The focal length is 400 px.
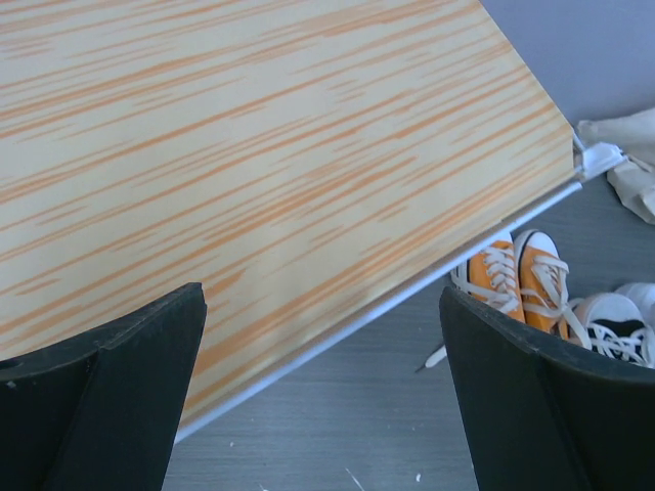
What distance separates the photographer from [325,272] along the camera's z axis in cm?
21.9

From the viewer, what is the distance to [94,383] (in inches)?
3.03

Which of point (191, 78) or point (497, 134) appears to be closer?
point (191, 78)

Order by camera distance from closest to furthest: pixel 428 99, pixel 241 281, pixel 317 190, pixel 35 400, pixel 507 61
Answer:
pixel 35 400
pixel 241 281
pixel 317 190
pixel 428 99
pixel 507 61

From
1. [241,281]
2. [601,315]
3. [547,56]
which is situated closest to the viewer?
[241,281]

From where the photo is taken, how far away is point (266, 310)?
20.5cm

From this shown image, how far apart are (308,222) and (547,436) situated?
16.5cm

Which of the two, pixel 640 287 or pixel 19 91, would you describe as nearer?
pixel 19 91

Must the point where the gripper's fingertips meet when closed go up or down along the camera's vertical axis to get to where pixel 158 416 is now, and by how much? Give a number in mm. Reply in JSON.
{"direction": "down", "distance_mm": 29}

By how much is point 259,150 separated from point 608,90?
72.0 cm

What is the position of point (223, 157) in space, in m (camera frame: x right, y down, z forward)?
(-0.059, -0.051, 0.225)

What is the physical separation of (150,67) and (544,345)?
243mm

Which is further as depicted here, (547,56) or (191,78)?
(547,56)

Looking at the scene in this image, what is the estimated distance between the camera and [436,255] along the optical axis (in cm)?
23.9

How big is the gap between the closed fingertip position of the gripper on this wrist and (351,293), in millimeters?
71

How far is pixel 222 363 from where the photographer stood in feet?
0.628

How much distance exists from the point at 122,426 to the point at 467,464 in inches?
21.72

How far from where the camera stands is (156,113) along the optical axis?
223 millimetres

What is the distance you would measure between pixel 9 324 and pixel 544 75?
76.9 centimetres

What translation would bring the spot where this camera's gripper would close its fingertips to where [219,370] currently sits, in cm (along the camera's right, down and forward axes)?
(-4.9, 4.2, 4.0)

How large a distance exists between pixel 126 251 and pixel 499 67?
289 millimetres

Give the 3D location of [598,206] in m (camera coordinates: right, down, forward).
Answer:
(0.498, -0.076, 0.732)

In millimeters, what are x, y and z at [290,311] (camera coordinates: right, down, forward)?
(-20, 33, 207)

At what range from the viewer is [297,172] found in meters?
0.234

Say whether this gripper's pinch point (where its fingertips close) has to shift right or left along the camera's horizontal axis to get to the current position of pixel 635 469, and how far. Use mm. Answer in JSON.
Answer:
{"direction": "right", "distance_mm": 49}

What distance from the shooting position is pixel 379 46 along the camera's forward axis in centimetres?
28.0

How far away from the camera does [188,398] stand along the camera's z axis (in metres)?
0.183
